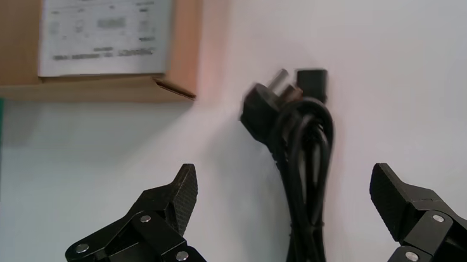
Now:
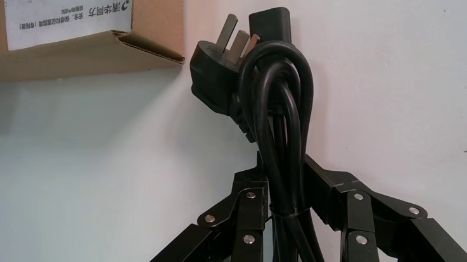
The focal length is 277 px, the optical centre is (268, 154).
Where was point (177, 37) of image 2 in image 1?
[192, 78]
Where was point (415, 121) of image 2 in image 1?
[372, 155]
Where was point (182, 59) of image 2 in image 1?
[194, 96]
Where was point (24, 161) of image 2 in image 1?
[37, 172]
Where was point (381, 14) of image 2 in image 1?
[348, 76]
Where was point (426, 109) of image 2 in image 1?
[379, 147]
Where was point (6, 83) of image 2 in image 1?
[30, 103]
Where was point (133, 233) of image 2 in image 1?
hidden
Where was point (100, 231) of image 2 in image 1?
hidden
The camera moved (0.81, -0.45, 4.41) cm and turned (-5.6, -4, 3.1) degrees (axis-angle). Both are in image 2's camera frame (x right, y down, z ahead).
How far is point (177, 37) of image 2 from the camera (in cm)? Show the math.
In image 1: (192, 78)
Lens distortion: small
With the camera's turn undone = (192, 78) rotated by (5.6, 4, -3.1) degrees = (206, 53)
Shift in x = 206 − 177 = 29 px
Pixels from centre = 206 − 268 = -62 px
Depth = (focal length × move right − pixels from centre × move ahead) ÷ shift = (277 × 0.81 − (-62) × 4.41) ÷ 29 = (224.37 − (-273.42)) ÷ 29 = 497.79 ÷ 29 = 17.2 cm
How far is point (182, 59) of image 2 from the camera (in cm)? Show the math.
In image 1: (194, 96)
Lens distortion: small
With the camera's turn undone = (194, 96) rotated by (5.6, 4, -3.1) degrees = (209, 72)
Shift in x = 209 − 182 = 27 px
Pixels from centre = 209 − 268 = -59 px
Depth = (focal length × move right − pixels from centre × move ahead) ÷ shift = (277 × 0.81 − (-59) × 4.41) ÷ 27 = (224.37 − (-260.19)) ÷ 27 = 484.56 ÷ 27 = 17.9 cm
